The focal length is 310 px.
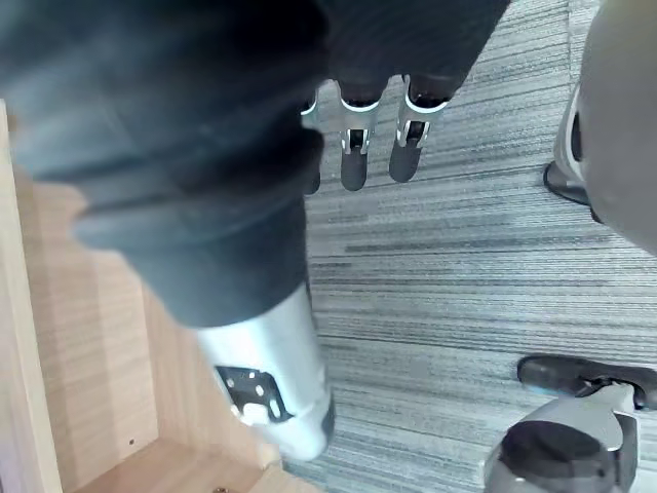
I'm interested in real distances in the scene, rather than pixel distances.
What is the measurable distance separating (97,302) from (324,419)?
2.607ft

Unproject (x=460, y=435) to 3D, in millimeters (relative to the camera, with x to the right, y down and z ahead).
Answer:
(263, 329, 574)

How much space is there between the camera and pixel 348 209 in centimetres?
62.1

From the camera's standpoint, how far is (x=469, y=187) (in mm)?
523

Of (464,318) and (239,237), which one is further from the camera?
(464,318)

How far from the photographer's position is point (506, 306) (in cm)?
52.1

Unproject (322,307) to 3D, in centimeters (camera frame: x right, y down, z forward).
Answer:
(0.9, 10.6, 67.0)

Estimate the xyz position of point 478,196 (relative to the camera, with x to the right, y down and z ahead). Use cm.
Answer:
(26.8, -10.4, 51.9)

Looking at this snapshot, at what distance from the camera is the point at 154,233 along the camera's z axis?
4.7cm

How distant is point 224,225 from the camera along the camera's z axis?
47 mm

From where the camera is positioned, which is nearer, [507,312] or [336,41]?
[336,41]

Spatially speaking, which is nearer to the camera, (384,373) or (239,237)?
(239,237)

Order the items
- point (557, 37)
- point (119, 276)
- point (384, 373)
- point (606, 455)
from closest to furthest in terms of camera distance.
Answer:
point (606, 455) → point (557, 37) → point (384, 373) → point (119, 276)

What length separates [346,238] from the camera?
63.0cm

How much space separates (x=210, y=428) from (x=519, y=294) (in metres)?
0.716

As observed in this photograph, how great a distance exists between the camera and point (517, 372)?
1.712ft

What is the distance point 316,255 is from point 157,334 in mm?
459

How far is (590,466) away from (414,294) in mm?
371

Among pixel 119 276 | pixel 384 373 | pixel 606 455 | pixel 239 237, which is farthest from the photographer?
pixel 119 276

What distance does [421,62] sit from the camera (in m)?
0.070

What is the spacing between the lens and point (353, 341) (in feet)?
2.122

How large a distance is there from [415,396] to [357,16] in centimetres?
65.4

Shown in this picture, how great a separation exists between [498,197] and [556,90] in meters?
0.170
